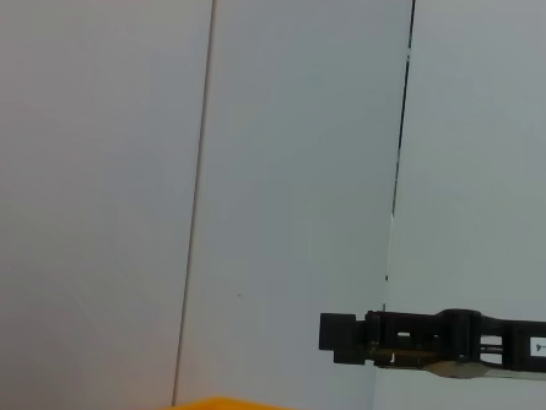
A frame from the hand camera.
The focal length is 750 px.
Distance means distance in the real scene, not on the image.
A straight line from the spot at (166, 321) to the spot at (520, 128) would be 51.8 cm long.
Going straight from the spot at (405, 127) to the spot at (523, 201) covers 17.4 cm.
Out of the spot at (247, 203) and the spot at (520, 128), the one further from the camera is the spot at (520, 128).
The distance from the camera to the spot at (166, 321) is 59.0 cm.
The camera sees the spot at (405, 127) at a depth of 94.9 cm.
